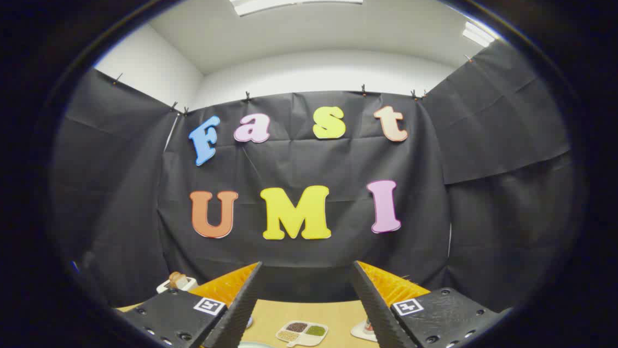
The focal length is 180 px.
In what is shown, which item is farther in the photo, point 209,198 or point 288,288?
point 209,198

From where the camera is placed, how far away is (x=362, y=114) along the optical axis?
0.968 m

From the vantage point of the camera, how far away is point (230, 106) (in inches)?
40.63

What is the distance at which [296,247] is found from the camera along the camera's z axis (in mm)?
789

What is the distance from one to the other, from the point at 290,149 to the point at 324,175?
0.771 feet

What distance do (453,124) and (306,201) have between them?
967mm

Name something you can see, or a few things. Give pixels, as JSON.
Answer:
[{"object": "divided snack tray", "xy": [302, 332]}, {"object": "small white dish", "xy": [360, 332]}, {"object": "wooden table", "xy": [337, 343]}]

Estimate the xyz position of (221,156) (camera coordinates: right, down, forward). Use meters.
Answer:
(-0.503, -0.122, 0.923)

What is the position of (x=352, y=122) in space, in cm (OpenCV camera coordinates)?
(24.7, -34.2, 95.3)

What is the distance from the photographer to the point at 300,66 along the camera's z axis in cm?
122.0

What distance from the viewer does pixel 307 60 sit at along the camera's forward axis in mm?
1238

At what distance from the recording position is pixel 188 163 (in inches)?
36.13

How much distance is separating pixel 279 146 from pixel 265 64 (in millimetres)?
1074

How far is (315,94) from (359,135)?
0.422 m

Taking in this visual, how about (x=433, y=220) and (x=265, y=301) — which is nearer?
(x=265, y=301)

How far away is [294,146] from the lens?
0.919 meters

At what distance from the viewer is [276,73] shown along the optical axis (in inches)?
48.04

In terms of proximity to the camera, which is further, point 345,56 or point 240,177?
point 345,56
